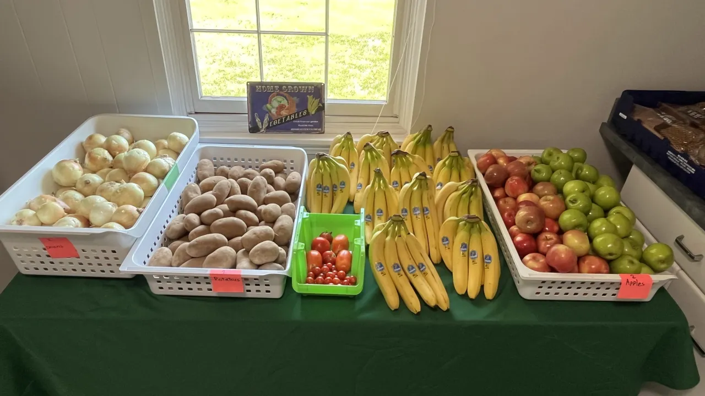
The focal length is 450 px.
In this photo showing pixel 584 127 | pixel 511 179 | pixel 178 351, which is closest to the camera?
pixel 178 351

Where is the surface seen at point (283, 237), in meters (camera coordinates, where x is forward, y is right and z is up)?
(1.23, -0.19, -0.11)

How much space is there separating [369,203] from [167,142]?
73cm

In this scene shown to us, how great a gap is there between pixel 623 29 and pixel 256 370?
1572mm

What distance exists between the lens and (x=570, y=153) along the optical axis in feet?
4.81

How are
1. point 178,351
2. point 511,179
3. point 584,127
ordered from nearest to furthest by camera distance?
point 178,351
point 511,179
point 584,127

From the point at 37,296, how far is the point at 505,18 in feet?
5.19

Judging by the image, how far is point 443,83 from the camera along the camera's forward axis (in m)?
1.59

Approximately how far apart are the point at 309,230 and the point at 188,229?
1.11 feet

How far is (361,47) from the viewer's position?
5.59 ft

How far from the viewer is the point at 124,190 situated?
1253mm

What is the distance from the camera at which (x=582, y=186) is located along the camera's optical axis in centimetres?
130

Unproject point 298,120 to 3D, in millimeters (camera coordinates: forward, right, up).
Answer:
(1701, -204, 294)

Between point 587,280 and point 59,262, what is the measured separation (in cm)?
134

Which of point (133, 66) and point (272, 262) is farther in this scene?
point (133, 66)

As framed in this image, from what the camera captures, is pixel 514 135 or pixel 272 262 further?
pixel 514 135

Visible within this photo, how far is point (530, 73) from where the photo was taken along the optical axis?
1572 millimetres

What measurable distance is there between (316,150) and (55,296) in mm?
968

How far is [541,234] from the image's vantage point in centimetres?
124

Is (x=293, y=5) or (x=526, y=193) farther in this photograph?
(x=293, y=5)

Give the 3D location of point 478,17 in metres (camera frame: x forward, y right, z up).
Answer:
(1.46, 0.41, 0.59)

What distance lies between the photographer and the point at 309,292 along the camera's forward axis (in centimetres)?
113

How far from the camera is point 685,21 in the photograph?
1484 mm
